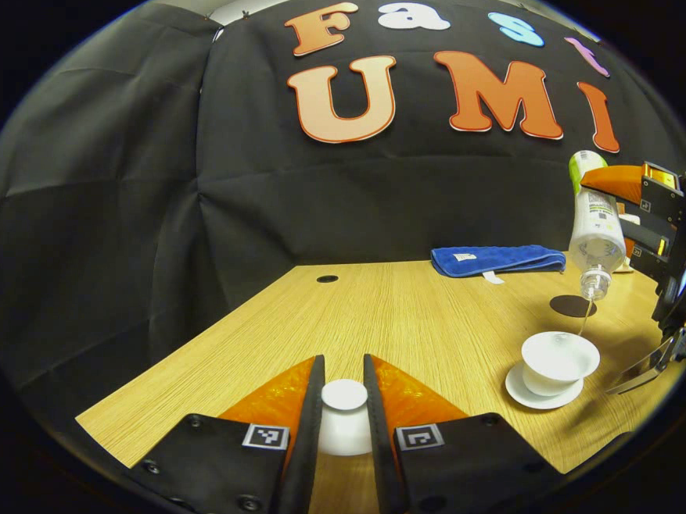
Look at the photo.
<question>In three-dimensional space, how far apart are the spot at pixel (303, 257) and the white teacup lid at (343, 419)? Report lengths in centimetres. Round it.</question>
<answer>68 cm</answer>
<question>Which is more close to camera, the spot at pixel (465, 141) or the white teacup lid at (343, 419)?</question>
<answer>the white teacup lid at (343, 419)</answer>
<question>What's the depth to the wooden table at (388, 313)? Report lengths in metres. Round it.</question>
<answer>0.42 m</answer>
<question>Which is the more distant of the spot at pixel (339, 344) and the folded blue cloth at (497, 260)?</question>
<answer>the folded blue cloth at (497, 260)</answer>
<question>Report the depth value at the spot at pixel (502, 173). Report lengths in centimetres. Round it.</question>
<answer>54 cm</answer>
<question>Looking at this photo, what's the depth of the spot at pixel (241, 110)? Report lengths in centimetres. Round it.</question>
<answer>60 cm</answer>
